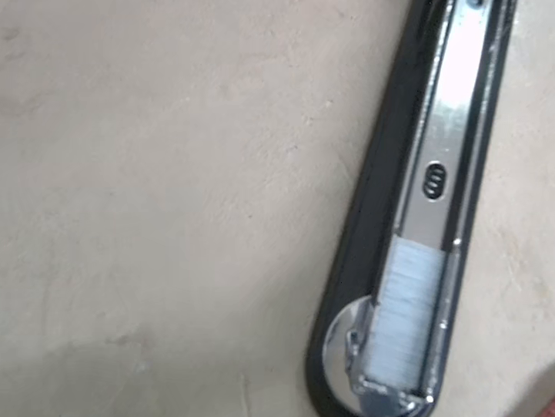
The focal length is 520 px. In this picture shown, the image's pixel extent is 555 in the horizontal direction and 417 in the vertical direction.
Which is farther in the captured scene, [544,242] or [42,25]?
[42,25]

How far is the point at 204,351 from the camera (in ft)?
0.479

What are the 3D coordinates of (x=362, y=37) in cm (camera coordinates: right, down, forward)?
(2.8, -5.2, 16.2)

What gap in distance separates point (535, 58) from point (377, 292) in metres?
0.088

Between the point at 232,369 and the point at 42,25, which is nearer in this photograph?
the point at 232,369

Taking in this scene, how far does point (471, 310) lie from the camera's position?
0.141 metres

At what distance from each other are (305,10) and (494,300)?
0.103m

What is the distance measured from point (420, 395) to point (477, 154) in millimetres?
66

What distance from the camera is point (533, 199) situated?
0.477ft

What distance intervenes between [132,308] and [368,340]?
0.065m

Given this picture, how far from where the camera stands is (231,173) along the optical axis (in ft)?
0.513

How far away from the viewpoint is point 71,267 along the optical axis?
0.509 ft

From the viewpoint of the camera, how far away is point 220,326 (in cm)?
14.7

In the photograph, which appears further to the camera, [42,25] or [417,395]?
[42,25]

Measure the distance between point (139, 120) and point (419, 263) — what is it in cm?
9.2

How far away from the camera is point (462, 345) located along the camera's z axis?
0.139 m

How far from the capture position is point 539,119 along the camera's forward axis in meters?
0.150

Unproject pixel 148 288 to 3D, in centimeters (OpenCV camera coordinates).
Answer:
(-3.4, 2.0, 15.2)

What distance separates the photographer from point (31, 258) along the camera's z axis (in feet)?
0.514

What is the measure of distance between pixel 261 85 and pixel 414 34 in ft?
0.165

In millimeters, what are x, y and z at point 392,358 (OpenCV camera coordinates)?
(32, 38, 140)
